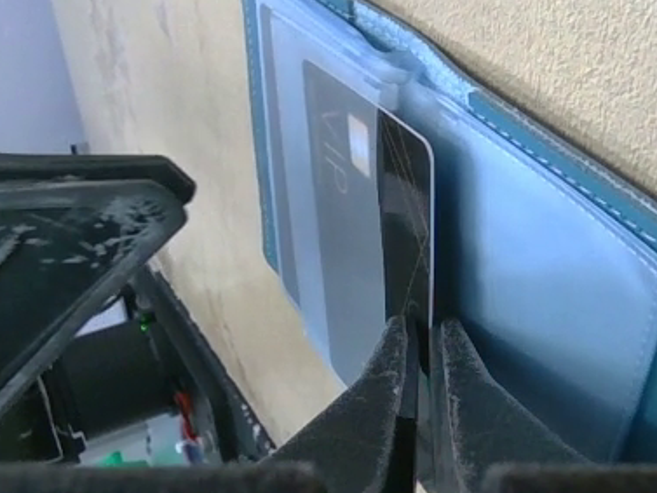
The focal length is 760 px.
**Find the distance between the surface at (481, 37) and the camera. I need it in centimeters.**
Roughly 12.2 cm from the viewpoint.

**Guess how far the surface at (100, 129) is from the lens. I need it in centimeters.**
It's about 56.6 cm away.

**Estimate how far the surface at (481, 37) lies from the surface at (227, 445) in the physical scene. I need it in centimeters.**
It's about 33.2 cm.

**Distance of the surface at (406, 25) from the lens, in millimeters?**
About 139 mm from the camera.

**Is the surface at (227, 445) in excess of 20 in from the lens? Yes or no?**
no

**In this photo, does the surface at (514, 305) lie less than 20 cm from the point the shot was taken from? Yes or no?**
yes

